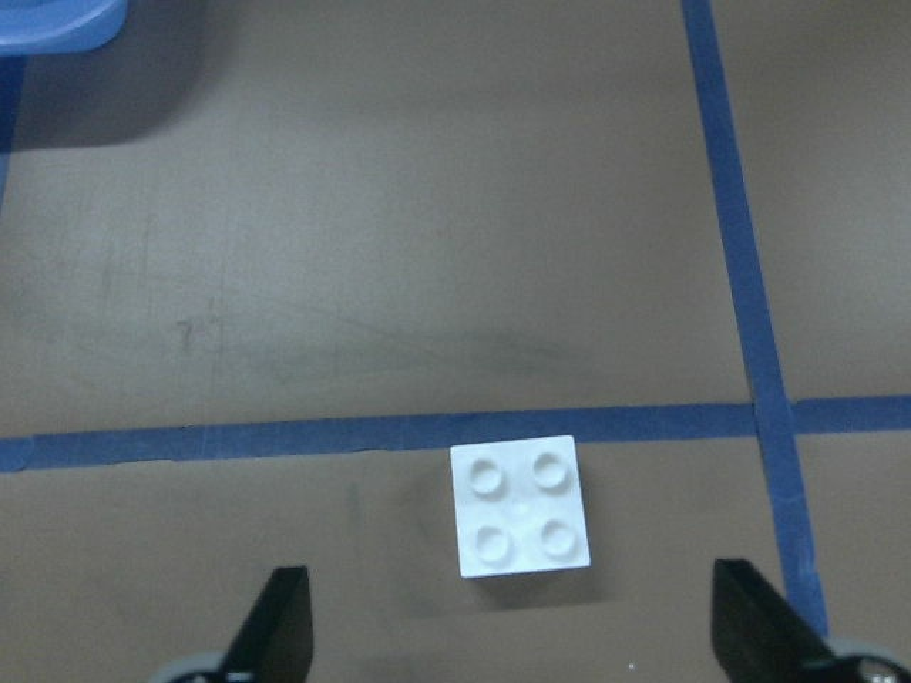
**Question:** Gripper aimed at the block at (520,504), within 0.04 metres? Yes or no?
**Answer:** yes

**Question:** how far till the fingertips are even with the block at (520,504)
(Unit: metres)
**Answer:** 0.007 metres more.

